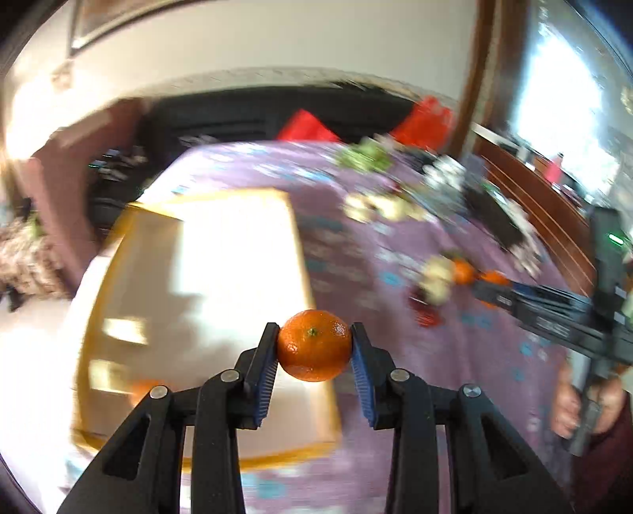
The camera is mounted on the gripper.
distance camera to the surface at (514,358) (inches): 8
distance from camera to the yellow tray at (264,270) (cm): 27
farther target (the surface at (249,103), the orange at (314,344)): surface at (249,103)
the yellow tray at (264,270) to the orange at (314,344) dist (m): 0.19
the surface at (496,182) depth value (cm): 98
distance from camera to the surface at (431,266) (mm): 277
